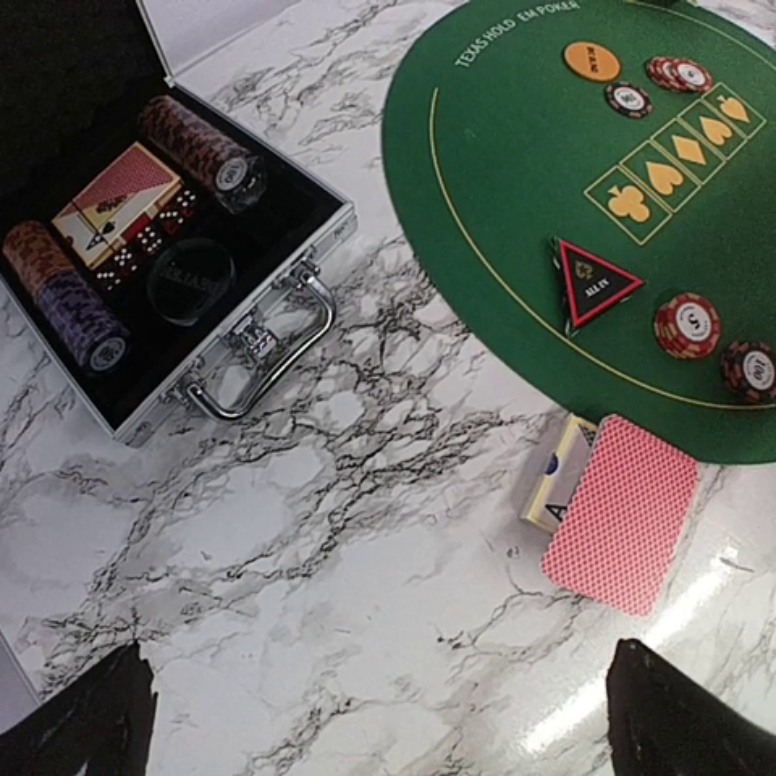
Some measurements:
Input: Swiping the red-backed card deck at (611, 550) toward the gripper: right or left, from the camera's view?
Output: left
Input: To centre the red-backed card deck in a zoomed-in view, which direction should the view window pan, right or left?
Output: right
